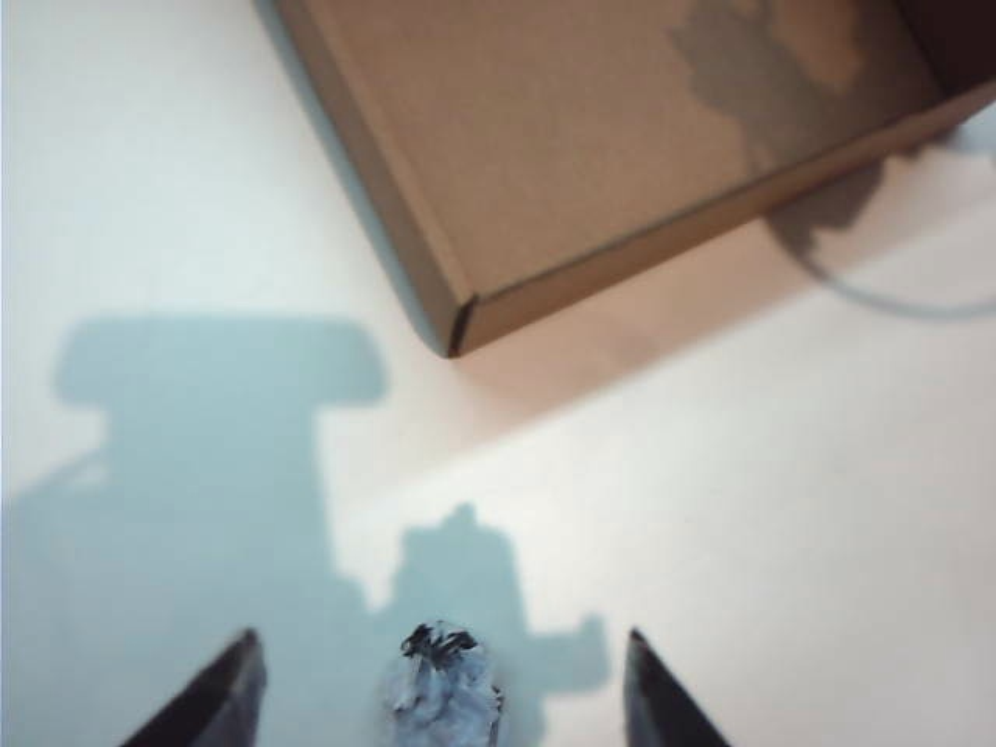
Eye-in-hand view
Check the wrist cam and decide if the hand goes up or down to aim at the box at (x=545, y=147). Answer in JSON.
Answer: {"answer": "up"}
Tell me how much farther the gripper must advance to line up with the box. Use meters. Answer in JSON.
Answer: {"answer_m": 0.173}
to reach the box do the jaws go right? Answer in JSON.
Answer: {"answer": true}
